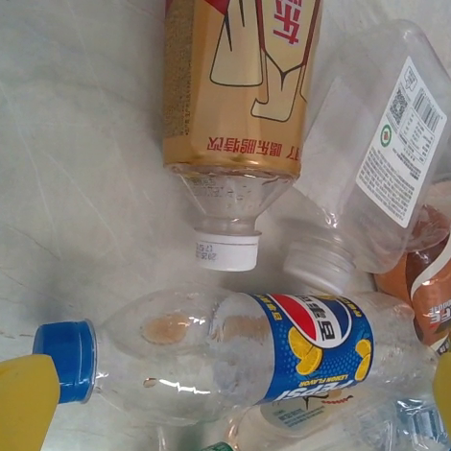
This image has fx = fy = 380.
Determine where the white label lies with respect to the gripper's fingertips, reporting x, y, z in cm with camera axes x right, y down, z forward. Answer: 8.7, -8.7, 12.8
